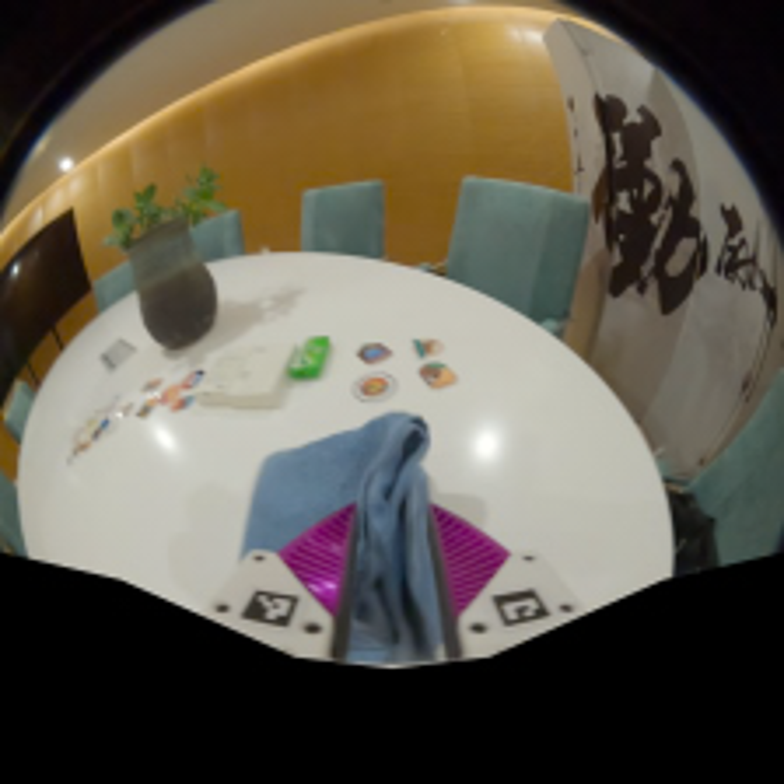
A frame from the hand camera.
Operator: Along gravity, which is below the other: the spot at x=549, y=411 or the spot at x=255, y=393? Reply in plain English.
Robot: It's the spot at x=549, y=411.
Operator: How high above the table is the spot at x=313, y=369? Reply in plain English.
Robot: Its height is 1.5 cm.
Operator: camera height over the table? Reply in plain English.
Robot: It's 26.4 cm up.
